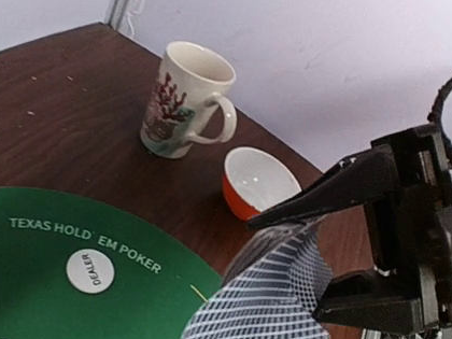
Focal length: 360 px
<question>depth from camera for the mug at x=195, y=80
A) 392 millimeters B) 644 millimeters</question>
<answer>A) 392 millimeters</answer>
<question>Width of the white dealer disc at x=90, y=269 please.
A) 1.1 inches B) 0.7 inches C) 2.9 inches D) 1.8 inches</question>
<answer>D) 1.8 inches</answer>
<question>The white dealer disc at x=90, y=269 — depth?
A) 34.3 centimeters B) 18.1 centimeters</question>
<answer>A) 34.3 centimeters</answer>
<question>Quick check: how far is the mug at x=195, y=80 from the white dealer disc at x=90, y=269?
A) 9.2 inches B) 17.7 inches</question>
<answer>A) 9.2 inches</answer>
